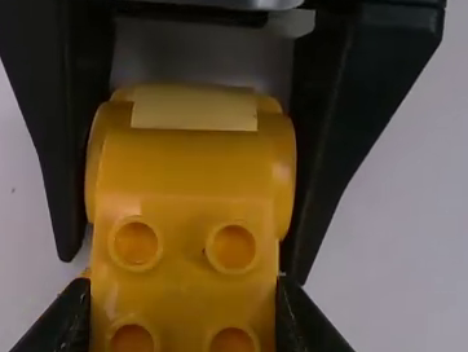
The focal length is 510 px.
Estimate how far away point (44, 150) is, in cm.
12.8
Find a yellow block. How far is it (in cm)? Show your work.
Position in the image: (190, 203)
Endpoints: (92, 258), (277, 258)
Size in the image = 277 − 92 = 185 px
Real size ≈ 3.2 cm
Distance from the camera = focal length × real size / size in the image = 510 × 3.2 / 185 = 8.8 cm
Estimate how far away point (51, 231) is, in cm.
15.8
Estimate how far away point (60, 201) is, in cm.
13.4
